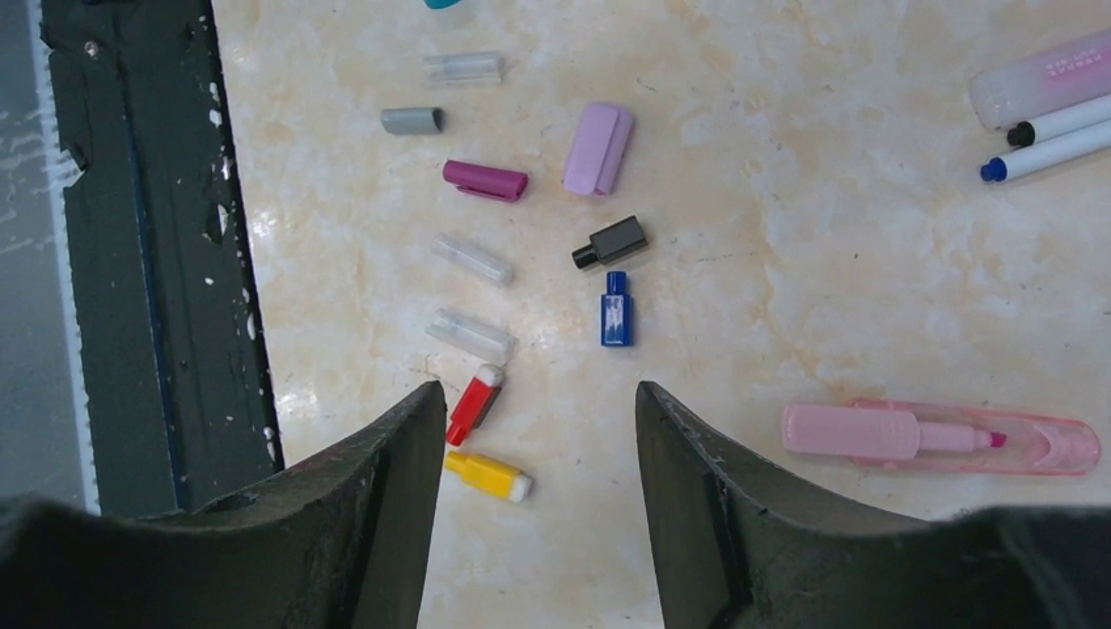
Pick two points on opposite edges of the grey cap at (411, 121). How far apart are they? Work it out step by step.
Real size ≈ 3.2 cm
Opposite edges: (382, 123), (443, 120)
Apparent size = √((443 - 382)² + (123 - 120)²) = 61 px
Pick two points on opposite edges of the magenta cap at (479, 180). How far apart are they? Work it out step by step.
Real size ≈ 4.3 cm
Opposite edges: (443, 174), (526, 189)
Apparent size = √((526 - 443)² + (189 - 174)²) = 84 px
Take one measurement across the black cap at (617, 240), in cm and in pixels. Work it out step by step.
Real size ≈ 3.4 cm
Opposite edges: (574, 260), (643, 229)
Apparent size = √((643 - 574)² + (260 - 229)²) = 76 px
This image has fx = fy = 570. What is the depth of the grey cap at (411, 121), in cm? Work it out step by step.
Depth = focal length · real size / apparent size = 570 · 3.2 / 61 = 29.9 cm
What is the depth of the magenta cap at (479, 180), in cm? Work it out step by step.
Depth = focal length · real size / apparent size = 570 · 4.3 / 84 = 29.2 cm
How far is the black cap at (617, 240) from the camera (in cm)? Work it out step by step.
Depth = focal length · real size / apparent size = 570 · 3.4 / 76 = 25.5 cm
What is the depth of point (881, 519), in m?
0.07
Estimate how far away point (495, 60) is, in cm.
28.0
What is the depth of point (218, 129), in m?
0.33
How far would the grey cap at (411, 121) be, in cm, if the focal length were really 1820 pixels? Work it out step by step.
Depth = focal length · real size / apparent size = 1820 · 3.2 / 61 = 95.5 cm
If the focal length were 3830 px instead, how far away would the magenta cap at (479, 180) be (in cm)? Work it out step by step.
Depth = focal length · real size / apparent size = 3830 · 4.3 / 84 = 196.1 cm
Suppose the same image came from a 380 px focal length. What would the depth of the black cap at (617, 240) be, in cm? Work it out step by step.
Depth = focal length · real size / apparent size = 380 · 3.4 / 76 = 17.0 cm
